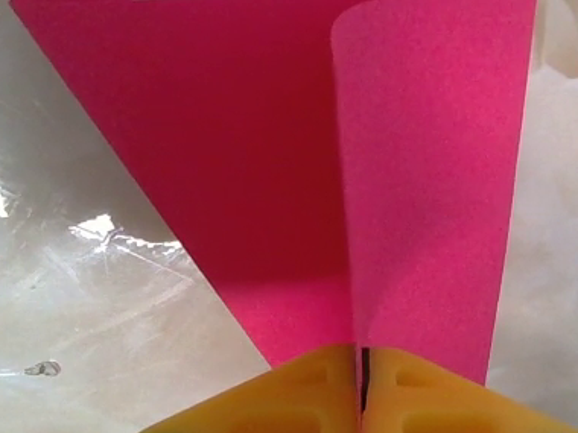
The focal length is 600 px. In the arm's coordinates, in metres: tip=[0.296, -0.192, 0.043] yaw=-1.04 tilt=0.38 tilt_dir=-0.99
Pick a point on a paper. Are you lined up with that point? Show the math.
Paper: at (323, 139)
Where the gripper would land: (311, 280)
Offset right in the picture ≈ 0.003 m
Offset up in the picture ≈ 0.029 m
Picture right, in the arm's axes = (cos(yaw), sin(yaw)) = (cos(-1.04), sin(-1.04)) = (0.506, -0.862)
Picture up, in the arm's axes = (-sin(yaw), cos(yaw)) = (0.862, 0.506)
Move = offset right × picture right + offset up × picture up = 0.003 × (0.506, -0.862) + 0.029 × (0.862, 0.506) = (0.027, 0.012) m
New position = tip + move = (0.296, -0.192) + (0.027, 0.012) = (0.323, -0.180) m
Length of the move = √(0.027² + 0.012²) = 0.030 m
Lined up (within 0.02 m)? 0.030 ≥ 0.02, so no
